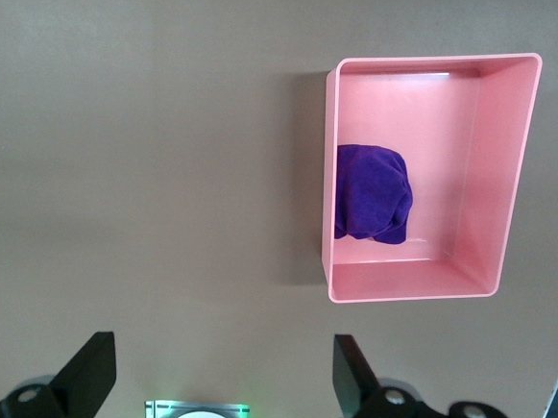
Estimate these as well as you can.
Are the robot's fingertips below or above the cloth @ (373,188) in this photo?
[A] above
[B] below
B

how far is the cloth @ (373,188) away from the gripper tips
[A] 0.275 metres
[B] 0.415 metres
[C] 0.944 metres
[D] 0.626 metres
B

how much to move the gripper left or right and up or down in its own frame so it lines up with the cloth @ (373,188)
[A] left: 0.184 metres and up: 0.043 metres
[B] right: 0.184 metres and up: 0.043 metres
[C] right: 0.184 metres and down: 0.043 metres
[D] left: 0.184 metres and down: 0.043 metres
B

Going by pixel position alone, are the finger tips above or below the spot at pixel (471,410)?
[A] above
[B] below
A

